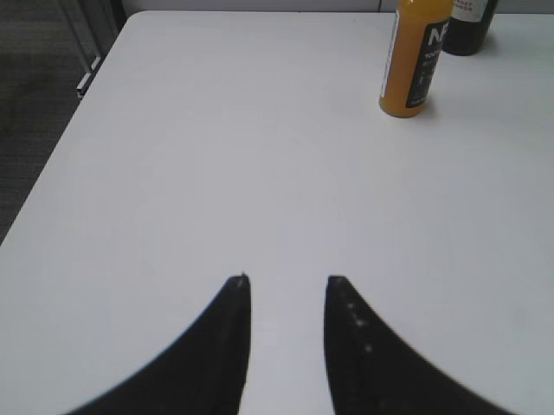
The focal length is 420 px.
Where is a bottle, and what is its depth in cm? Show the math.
Position in the image: (420, 29)
Edges: (388, 51), (437, 60)
Apparent size = sqrt((437 - 388)**2 + (60 - 51)**2) = 50 px
Physical size ~ 4.6 cm
Depth = focal length * physical size / apparent size = 420 * 4.6 / 50 = 38.6 cm
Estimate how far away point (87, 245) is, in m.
0.376
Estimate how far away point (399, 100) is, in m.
0.444
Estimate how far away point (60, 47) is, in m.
1.784
